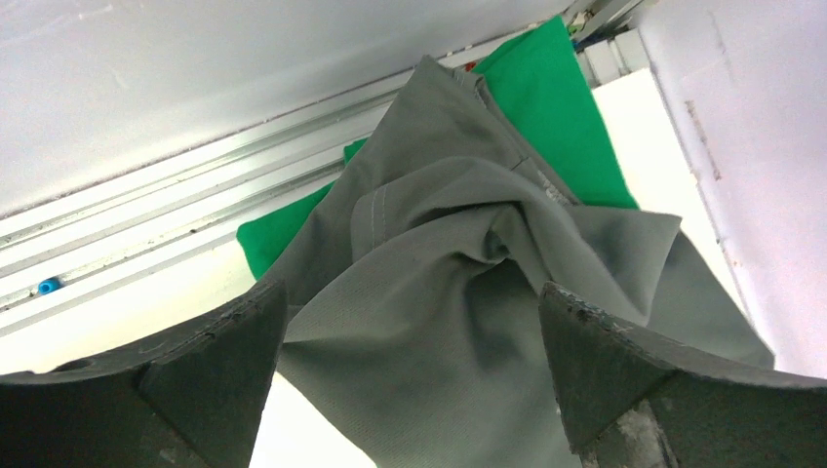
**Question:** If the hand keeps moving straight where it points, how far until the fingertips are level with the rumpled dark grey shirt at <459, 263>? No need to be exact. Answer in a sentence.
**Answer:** Looking down the gripper's axis, the fingertips are behind the rumpled dark grey shirt at <459, 263> by 3 cm.

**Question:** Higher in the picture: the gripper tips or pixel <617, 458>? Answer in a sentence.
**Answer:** The gripper tips are higher in the picture.

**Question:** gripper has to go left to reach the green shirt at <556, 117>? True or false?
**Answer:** False.

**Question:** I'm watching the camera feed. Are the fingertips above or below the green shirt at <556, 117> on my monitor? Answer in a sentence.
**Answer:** The fingertips appear below the green shirt at <556, 117> in the photo.

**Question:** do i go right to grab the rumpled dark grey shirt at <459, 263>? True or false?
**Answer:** True.

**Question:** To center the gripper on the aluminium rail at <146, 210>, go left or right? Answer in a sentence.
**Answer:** To bring the tool in line with the aluminium rail at <146, 210>, nudge it left.

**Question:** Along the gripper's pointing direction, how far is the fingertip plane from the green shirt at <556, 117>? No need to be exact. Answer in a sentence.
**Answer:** The approach-axis offset between the TCP and the green shirt at <556, 117> is 12 cm.

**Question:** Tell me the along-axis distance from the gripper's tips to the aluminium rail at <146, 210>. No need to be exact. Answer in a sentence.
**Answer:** In the gripper's forward direction, the gap from the tips to the aluminium rail at <146, 210> measures 9 cm.

